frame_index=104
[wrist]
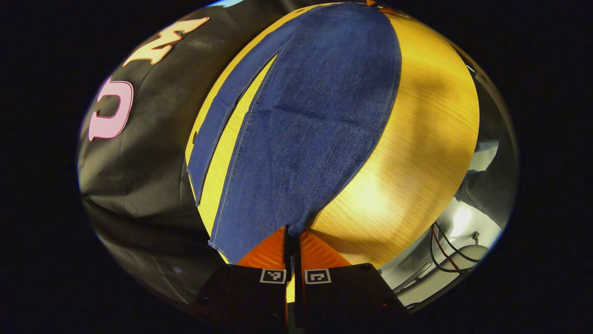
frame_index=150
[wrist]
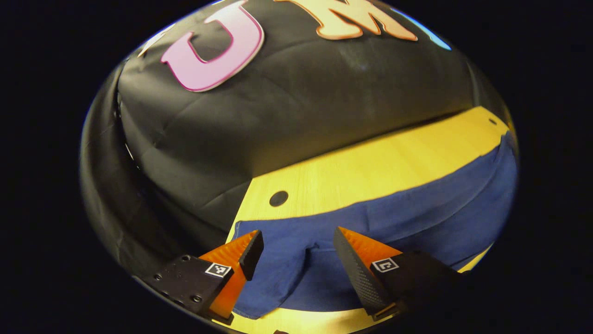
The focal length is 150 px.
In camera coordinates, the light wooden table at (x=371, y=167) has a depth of 31.5cm.
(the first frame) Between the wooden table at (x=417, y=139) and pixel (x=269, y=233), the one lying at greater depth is pixel (x=269, y=233).
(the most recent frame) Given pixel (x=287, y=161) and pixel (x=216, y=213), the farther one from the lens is pixel (x=216, y=213).
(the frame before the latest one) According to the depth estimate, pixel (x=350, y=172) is 12.2cm from the camera.
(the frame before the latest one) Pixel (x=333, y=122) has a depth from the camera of 13.6cm.
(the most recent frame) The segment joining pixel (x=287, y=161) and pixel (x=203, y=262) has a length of 41.6cm.
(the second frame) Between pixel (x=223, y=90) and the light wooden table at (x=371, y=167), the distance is 42.1cm.
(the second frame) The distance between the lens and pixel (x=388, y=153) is 31.8cm.
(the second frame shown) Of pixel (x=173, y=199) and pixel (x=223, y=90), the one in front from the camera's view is pixel (x=223, y=90).
